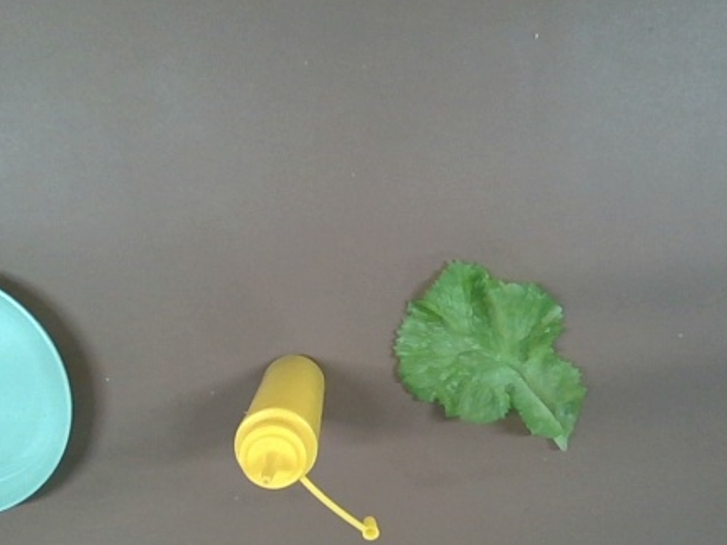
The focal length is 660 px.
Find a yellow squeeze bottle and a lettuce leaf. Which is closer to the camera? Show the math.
Yellow squeeze bottle: at (279, 431), depth: about 36.0 cm
Lettuce leaf: at (476, 355), depth: about 49.2 cm
Comparison: 36.0 < 49.2
Answer: yellow squeeze bottle
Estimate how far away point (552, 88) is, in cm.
45.0
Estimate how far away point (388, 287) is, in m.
0.49
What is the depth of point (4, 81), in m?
0.45
